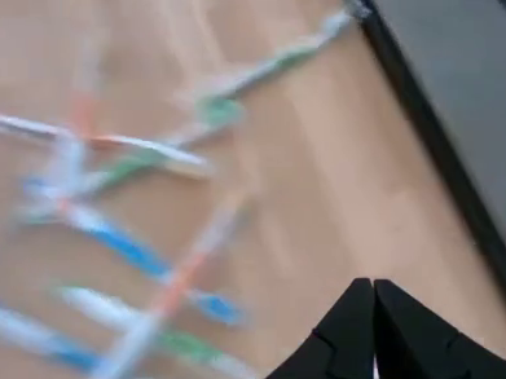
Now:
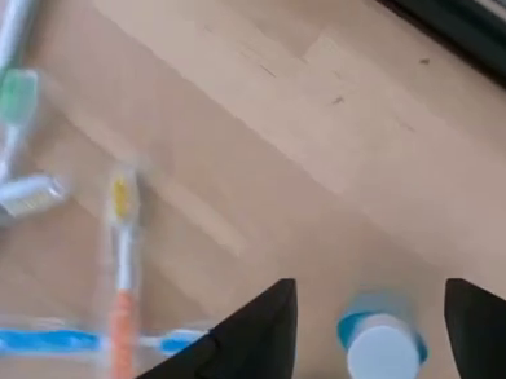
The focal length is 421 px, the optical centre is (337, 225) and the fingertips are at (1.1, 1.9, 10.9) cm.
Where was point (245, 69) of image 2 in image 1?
[355, 182]
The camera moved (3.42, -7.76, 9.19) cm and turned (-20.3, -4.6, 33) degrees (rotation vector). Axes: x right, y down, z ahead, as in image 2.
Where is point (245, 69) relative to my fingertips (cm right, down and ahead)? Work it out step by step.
Same point in image 1: (355, 182)
Lens distortion: small
Without the rotation = (355, 182) rotated by (20.3, 4.6, -33) degrees = (316, 13)
Parallax in x = 316 - 245 = 71 px
Pixels from centre = 316 - 337 = -21 px
Depth = (focal length * move right - pixels from centre * move ahead) / parallax = (421 * 3.42 - (-21) * 9.19) / 71 = (1439.82 - (-192.99)) / 71 = 1632.81 / 71 = 23.0 cm
Right of the camera = (x - centre x) * depth / focal length = (245 - 337) * 23.0 / 421 = -5.0 cm
Down from the camera = (y - centre y) * depth / focal length = (69 - 225) * 23.0 / 421 = -8.5 cm
From the fingertips = (right, down, depth) - fingertips = (-5.0, -8.5, 23.0) - (1.1, 1.9, 10.9) = (-6.1, -10.4, 12.1) cm
Would closing now pinch that exact spot? no
